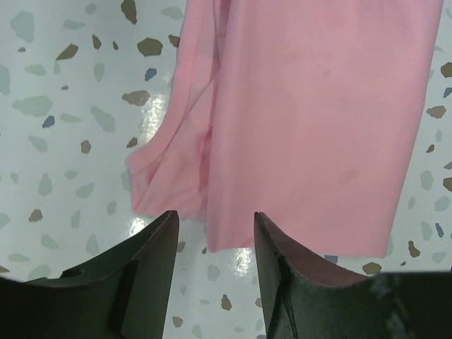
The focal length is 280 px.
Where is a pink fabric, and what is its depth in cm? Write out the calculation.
Position in the image: (291, 123)
Endpoints: (164, 120), (417, 128)
Span in the image = √((417 - 164)² + (128 - 120)²) = 253 px
Real span ≈ 20.8 cm
Depth = focal length × real span / span in the image = 280 × 20.8 / 253 = 23.0 cm
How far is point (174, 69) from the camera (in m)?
0.219
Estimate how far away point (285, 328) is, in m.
0.073
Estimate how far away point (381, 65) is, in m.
0.221
